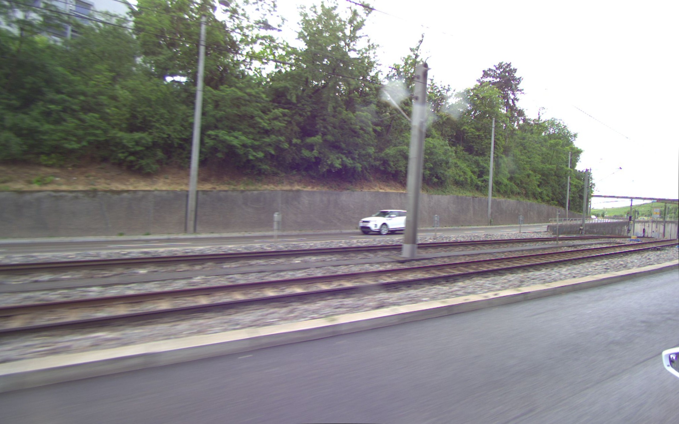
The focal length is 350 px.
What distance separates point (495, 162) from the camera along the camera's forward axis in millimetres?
45069

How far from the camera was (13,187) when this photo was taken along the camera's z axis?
599 inches

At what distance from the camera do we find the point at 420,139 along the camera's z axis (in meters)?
11.9

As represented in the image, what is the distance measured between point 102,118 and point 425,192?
24.6 metres

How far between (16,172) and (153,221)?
628 centimetres

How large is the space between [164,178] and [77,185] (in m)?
4.11

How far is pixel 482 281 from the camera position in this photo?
7.19 meters

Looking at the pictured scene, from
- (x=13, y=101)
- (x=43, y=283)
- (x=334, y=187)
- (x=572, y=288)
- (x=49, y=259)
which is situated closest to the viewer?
(x=43, y=283)

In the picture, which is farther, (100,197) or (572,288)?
(100,197)

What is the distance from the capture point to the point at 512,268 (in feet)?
33.0

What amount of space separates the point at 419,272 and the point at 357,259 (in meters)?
1.98

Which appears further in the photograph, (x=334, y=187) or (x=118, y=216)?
(x=334, y=187)

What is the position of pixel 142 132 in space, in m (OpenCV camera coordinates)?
(-10.74, -4.24, 18.74)

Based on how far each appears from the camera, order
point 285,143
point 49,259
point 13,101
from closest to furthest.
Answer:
point 49,259 < point 13,101 < point 285,143

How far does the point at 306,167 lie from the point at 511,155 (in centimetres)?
3660

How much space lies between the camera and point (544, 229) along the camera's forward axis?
94.2ft

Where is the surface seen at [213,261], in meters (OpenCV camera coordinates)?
(-3.40, 1.19, 9.20)

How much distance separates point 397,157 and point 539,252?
58.4 feet

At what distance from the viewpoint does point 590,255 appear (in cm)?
1368

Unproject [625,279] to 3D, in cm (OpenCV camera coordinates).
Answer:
(704, 155, 865)

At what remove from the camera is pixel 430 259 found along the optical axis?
11466 mm

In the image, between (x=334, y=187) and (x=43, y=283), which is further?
(x=334, y=187)

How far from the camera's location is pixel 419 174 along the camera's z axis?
12.0 metres
